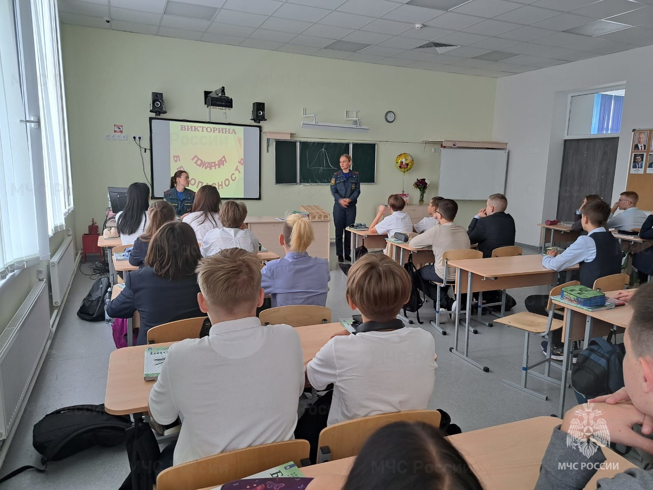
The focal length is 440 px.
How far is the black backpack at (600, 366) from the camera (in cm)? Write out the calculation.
Opposite edges: (596, 337), (596, 397)
Physical span ~ 29.4 cm
Apparent span = 397 - 337 = 60 px
Depth = focal length * physical span / apparent span = 440 * 29.4 / 60 = 215.6 cm
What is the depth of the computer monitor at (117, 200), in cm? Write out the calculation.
Opposite edges: (116, 187), (116, 214)
Physical span ~ 33.1 cm
Apparent span = 214 - 187 = 27 px
Depth = focal length * physical span / apparent span = 440 * 33.1 / 27 = 539.4 cm
